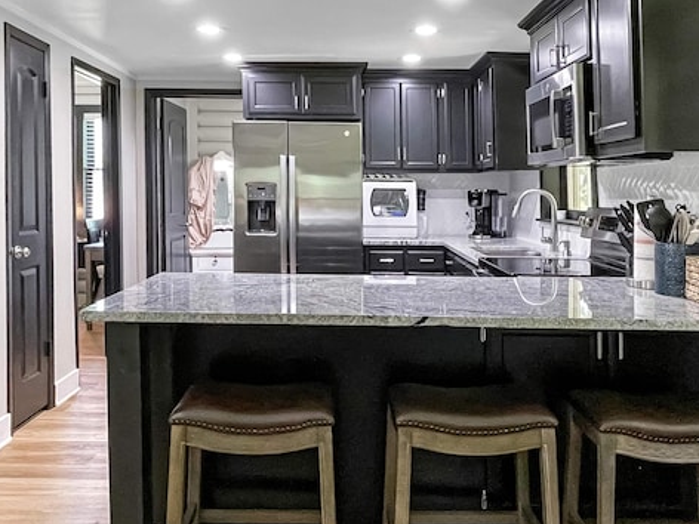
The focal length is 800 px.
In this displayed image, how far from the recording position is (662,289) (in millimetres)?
2572

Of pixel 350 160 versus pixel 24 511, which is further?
pixel 350 160

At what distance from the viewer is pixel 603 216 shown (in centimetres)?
414

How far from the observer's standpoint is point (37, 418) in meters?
4.46

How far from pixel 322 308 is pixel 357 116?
390 centimetres

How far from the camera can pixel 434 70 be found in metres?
6.13

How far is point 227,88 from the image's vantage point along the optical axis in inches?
256

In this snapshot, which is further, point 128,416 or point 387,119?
point 387,119

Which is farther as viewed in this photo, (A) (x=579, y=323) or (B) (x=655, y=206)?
(B) (x=655, y=206)

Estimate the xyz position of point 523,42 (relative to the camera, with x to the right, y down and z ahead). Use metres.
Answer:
(1.08, -1.36, 5.05)

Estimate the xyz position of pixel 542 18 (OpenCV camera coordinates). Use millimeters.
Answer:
(986, -1242, 4176)

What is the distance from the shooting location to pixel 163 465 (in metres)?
2.61

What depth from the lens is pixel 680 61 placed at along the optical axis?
2.89m

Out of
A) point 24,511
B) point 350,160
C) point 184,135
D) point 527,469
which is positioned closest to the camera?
point 527,469

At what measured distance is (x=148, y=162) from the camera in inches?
251

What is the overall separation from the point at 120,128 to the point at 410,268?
7.92ft

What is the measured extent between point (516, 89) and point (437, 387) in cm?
349

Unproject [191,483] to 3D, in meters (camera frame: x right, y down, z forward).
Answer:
(-0.49, 0.69, 2.49)

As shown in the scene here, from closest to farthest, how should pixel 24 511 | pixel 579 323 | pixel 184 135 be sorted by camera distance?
pixel 579 323
pixel 24 511
pixel 184 135

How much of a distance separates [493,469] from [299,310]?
917 millimetres

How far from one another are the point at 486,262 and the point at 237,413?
8.24 feet

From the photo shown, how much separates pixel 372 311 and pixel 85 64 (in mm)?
3823

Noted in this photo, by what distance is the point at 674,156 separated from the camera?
3241 millimetres
